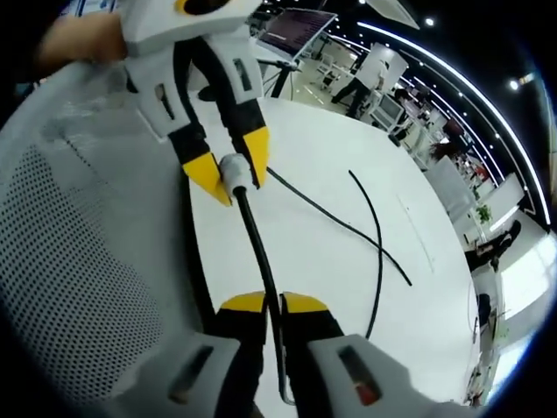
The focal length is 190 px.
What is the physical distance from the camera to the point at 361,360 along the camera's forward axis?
0.139 ft

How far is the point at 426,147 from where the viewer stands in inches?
66.50

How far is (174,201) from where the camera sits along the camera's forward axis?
23.8cm

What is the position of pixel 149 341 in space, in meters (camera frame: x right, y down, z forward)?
(-0.144, 0.146, 0.127)

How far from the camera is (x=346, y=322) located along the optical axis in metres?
0.226

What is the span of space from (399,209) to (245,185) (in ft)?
1.688

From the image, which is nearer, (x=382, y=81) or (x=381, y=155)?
(x=381, y=155)

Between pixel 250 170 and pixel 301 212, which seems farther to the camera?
pixel 301 212

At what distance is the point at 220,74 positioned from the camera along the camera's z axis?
8.8 cm

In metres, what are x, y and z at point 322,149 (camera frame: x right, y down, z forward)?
(0.116, -0.157, 0.461)

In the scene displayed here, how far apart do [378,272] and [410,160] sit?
88.7 cm

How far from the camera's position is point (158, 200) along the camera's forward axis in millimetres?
227

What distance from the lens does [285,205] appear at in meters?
0.305

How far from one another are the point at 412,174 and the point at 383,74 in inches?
126.56

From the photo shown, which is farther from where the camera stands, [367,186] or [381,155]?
[381,155]

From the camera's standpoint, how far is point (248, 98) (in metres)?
0.101

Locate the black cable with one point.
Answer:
(250, 229)

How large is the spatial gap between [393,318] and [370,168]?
16.94 inches
